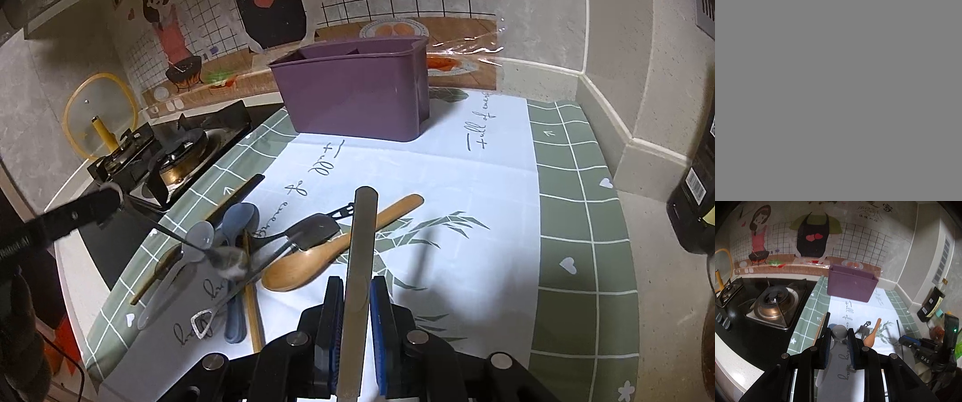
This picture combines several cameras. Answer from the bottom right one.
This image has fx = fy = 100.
### closest to cam between the purple utensil holder near 851,283 and the metal spoon near 839,333?
metal spoon

### Could you estimate how far the gas stove near 771,302 is from the camera in cm?
25.1

### How broad is the purple utensil holder near 851,283 in cm?
18.0

### The metal spoon near 839,333 from the gas stove near 771,302, distance in cm?
25.9

